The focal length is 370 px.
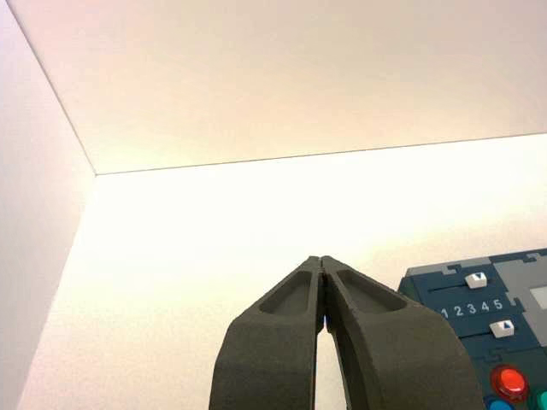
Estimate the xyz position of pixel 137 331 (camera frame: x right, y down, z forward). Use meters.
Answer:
(-0.165, 0.155, 0.459)

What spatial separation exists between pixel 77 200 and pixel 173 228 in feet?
0.535

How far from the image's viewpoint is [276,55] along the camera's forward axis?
546 mm

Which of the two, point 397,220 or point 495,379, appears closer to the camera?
point 495,379

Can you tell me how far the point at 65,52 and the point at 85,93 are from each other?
62 mm

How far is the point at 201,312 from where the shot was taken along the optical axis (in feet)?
1.551

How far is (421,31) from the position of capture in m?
0.532

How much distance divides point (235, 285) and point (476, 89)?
0.509 meters

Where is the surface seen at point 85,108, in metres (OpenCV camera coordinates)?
(-0.287, -0.148, 0.584)

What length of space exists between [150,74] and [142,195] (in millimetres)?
193

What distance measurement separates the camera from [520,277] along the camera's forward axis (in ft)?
1.300

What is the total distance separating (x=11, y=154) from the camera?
460 millimetres

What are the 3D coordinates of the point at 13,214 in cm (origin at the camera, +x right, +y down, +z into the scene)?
(-30.5, 1.2, 45.1)

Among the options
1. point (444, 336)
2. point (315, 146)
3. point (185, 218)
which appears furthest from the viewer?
point (315, 146)

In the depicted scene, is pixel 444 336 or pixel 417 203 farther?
pixel 417 203

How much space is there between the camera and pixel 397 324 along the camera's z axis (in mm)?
83

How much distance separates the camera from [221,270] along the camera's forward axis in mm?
513

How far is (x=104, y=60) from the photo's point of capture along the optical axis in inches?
21.02

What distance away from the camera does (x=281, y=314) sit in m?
0.089

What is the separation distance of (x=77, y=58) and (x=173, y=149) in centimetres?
18.9

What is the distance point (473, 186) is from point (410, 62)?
0.740ft

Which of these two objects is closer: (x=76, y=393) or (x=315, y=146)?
(x=76, y=393)

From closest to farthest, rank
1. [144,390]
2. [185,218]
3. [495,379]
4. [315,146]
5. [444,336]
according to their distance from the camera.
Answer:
[444,336] → [495,379] → [144,390] → [185,218] → [315,146]
